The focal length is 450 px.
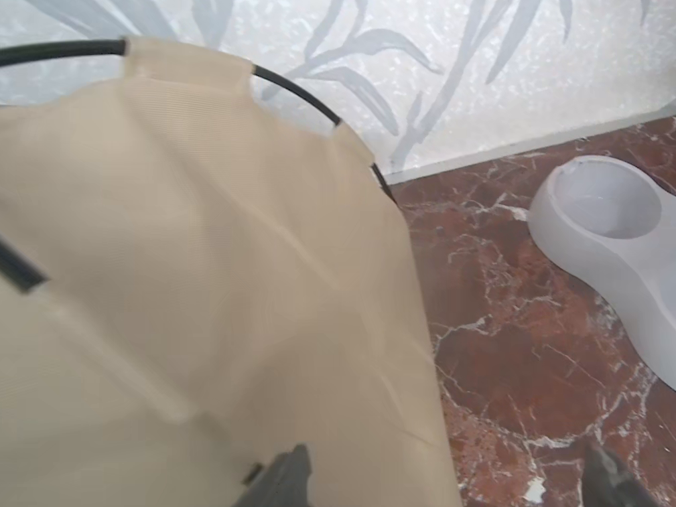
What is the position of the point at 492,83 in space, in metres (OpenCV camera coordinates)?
(0.204, -0.212, 0.558)

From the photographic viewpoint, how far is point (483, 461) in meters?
0.38

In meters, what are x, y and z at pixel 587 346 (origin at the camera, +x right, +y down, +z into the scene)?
(0.251, 0.089, 0.418)

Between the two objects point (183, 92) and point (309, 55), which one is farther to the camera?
point (309, 55)

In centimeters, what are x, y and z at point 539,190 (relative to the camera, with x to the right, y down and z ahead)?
(24.4, -7.1, 50.5)

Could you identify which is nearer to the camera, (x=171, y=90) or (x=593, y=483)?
(x=593, y=483)

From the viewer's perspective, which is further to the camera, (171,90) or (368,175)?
(368,175)

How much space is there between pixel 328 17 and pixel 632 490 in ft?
1.59

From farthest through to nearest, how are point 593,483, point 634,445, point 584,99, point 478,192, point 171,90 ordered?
point 584,99 > point 478,192 > point 634,445 > point 171,90 > point 593,483

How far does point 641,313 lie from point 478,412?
187 millimetres

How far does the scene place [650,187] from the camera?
46.0 centimetres

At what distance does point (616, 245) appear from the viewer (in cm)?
42.0

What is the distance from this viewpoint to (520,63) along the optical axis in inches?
21.40

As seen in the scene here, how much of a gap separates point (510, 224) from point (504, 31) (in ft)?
0.74

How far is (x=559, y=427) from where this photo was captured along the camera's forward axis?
0.38 m

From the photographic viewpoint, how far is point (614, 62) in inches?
22.23

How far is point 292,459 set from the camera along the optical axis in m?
0.10

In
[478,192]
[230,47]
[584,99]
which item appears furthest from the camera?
[584,99]

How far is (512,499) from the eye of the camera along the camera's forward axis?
35.9 cm

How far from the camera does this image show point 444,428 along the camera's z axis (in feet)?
1.16

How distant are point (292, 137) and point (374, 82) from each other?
0.26m

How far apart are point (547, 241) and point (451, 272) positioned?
118 mm

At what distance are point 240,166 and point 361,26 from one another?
30.0 cm
